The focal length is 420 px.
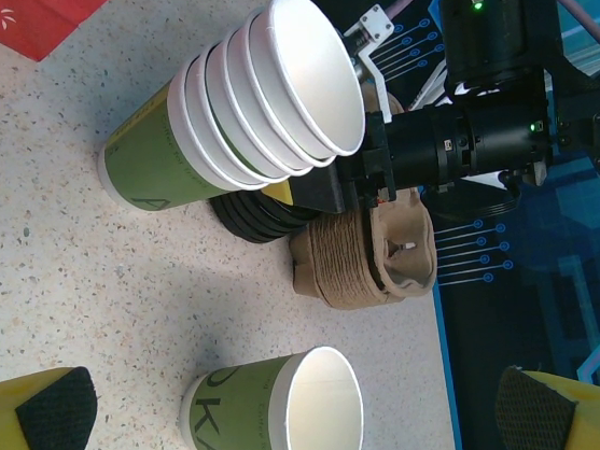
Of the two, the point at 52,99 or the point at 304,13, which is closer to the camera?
the point at 304,13

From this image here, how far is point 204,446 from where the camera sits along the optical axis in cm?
27.9

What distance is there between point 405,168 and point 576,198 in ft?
2.054

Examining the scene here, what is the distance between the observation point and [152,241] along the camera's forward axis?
0.315m

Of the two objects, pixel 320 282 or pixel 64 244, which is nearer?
pixel 64 244

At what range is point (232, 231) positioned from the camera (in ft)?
1.235

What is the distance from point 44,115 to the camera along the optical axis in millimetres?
270

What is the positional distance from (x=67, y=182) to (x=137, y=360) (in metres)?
0.128

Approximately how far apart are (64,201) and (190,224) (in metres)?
0.104

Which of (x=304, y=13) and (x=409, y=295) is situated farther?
(x=409, y=295)

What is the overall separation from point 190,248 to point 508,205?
0.248 metres

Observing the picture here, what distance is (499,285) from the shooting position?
2.626ft

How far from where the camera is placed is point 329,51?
9.68 inches

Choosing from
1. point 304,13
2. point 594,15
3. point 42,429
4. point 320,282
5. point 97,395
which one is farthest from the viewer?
point 594,15

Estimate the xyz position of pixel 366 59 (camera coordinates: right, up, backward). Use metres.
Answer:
(0.046, 0.115, -0.295)

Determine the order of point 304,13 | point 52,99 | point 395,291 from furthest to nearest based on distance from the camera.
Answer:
point 395,291 → point 52,99 → point 304,13

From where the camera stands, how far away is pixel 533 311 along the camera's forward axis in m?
0.756

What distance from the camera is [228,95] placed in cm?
19.8

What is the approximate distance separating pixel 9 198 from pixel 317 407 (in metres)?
0.241

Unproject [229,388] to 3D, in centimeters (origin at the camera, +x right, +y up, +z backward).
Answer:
(-4.7, -10.9, -27.5)

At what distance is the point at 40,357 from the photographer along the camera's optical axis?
0.233m

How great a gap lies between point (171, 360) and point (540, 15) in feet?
1.113

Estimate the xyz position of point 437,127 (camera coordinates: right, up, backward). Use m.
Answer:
(0.095, 0.067, -0.293)
